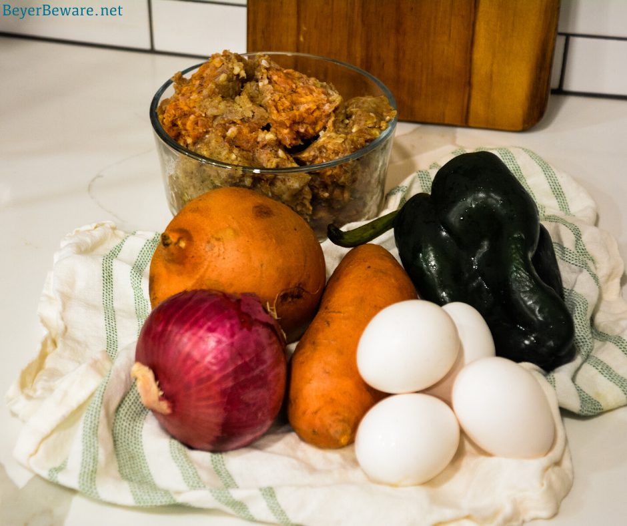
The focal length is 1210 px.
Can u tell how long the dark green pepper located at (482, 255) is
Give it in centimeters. Estimated 13.8 centimeters.
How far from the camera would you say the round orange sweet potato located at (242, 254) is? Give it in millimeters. That's 708 millimeters.
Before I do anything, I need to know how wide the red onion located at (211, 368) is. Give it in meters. 0.090 meters or so.
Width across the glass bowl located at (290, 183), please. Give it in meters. Somewhere near 0.158 meters.
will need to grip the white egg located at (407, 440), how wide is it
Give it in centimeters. Somewhere near 4.9 centimeters.
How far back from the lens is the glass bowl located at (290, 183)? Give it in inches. Estimated at 31.2 inches.
